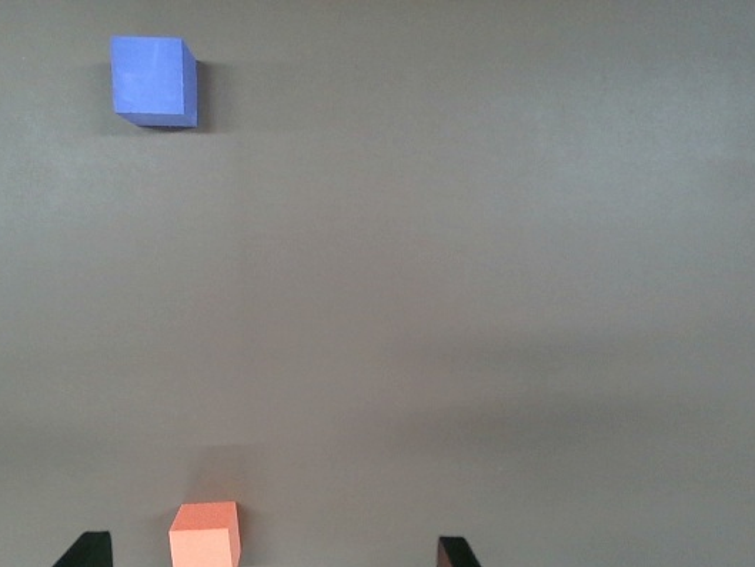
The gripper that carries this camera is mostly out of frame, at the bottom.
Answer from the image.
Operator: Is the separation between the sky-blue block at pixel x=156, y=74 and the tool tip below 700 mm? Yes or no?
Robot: yes
